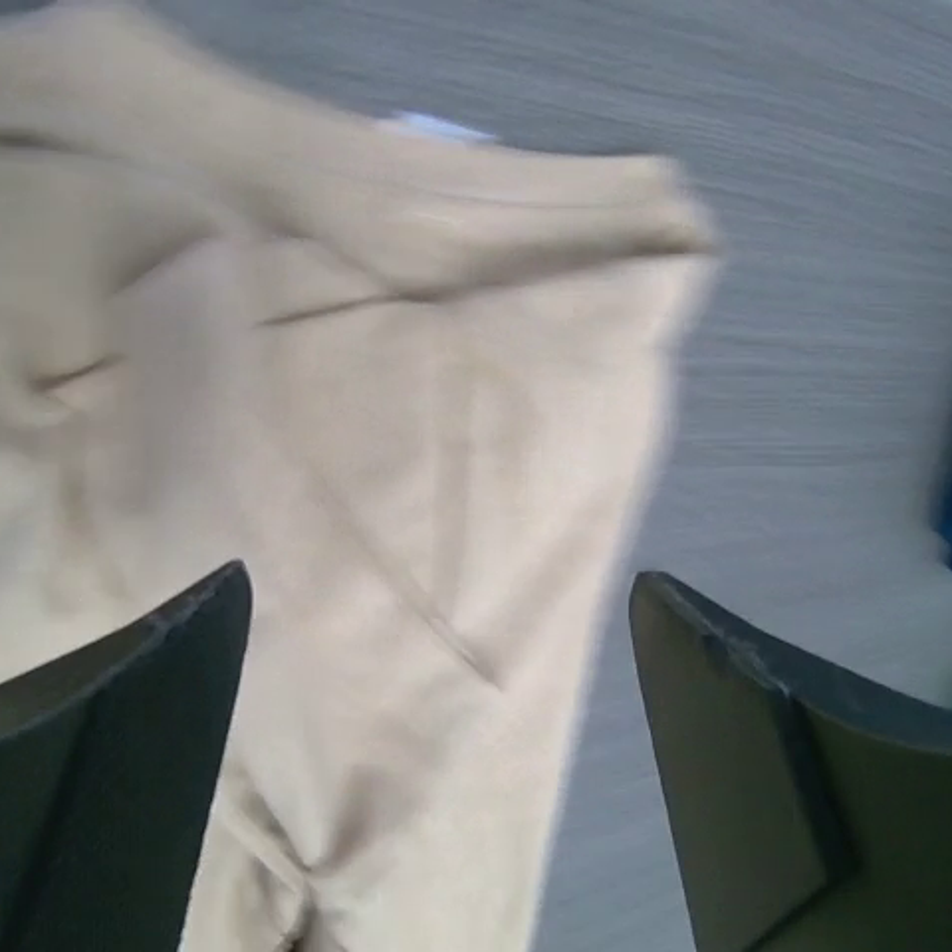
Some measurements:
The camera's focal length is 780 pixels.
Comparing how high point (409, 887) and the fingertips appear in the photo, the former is lower.
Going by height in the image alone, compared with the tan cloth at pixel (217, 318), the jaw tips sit lower.
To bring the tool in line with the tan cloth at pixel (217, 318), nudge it left.
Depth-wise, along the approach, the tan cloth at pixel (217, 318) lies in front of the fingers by 86 millimetres.
